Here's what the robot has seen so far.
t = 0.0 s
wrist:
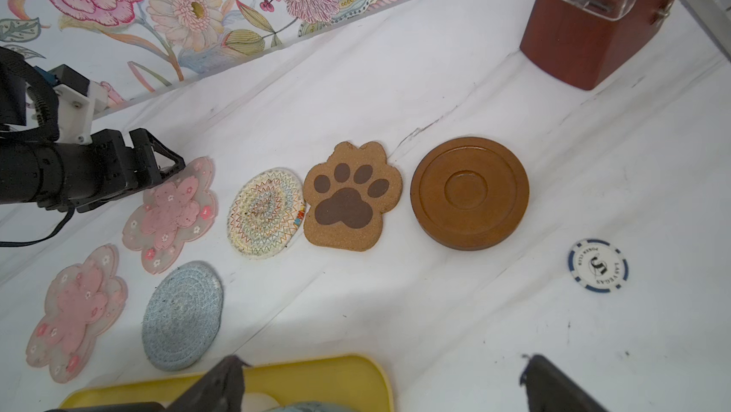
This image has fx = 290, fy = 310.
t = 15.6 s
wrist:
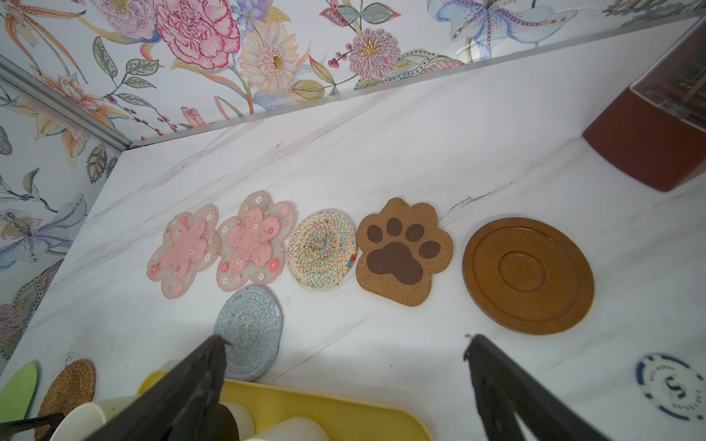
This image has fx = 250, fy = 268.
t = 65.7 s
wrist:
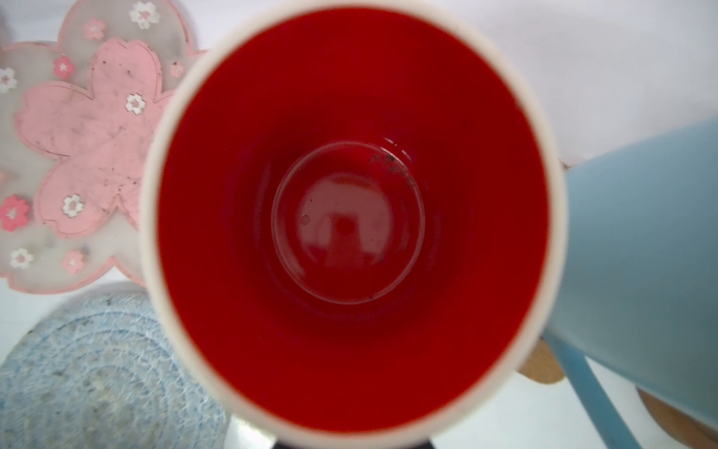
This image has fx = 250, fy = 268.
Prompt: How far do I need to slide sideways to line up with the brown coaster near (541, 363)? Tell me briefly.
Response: Looks like 4.2 inches to the right.

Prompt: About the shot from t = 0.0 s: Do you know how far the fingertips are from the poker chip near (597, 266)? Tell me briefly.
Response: Something like 8.7 inches.

